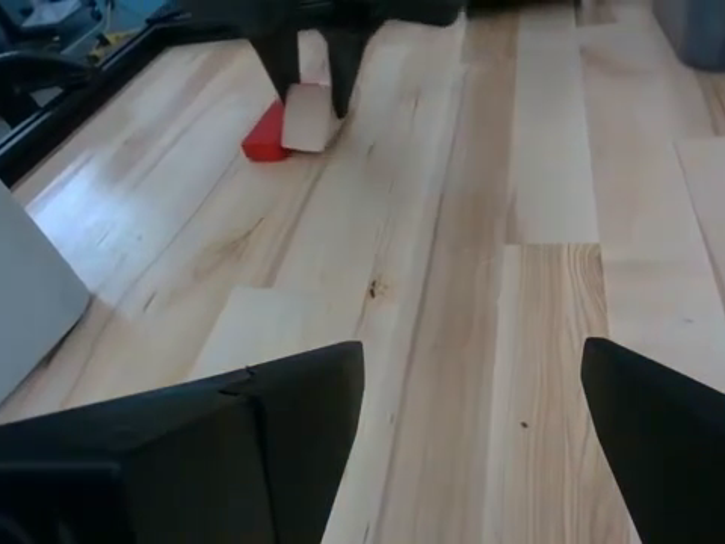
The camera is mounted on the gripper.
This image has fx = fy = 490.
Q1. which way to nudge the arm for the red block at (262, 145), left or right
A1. From what I can see, left.

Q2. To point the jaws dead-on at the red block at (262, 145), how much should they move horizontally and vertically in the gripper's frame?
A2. Move 116 mm left and 28 mm up.

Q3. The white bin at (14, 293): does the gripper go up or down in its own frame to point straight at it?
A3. It's down.

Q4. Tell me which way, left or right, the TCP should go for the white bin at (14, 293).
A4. My answer: left.

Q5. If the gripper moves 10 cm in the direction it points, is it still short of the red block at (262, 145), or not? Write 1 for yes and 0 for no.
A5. 1

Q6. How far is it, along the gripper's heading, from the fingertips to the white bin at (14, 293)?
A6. 98 mm more.

